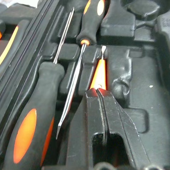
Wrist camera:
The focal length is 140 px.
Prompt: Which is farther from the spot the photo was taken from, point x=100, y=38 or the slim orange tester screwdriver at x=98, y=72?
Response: point x=100, y=38

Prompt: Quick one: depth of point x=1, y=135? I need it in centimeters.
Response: 9.3

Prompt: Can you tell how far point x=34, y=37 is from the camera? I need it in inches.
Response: 5.5

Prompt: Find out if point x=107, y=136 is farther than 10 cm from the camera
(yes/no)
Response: No.

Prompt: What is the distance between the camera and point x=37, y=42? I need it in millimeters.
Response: 132

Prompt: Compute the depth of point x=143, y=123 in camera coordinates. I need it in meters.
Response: 0.106

